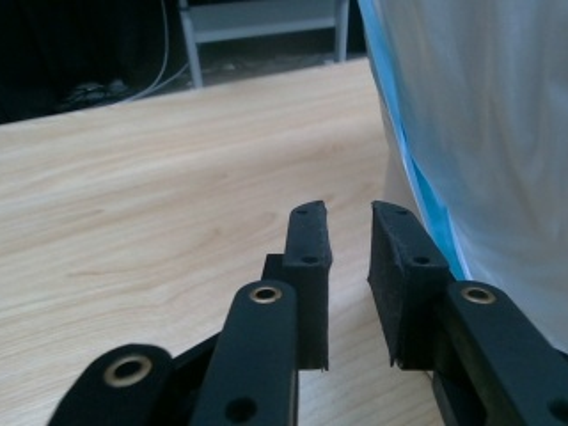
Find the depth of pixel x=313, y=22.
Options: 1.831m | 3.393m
1.831m
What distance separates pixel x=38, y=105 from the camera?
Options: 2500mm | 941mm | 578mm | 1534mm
1534mm
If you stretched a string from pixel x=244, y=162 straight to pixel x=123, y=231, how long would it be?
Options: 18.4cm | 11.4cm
11.4cm
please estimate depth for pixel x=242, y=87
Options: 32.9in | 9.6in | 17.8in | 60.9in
17.8in
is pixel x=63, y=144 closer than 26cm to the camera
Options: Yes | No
No
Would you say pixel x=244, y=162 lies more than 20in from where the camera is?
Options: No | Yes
No
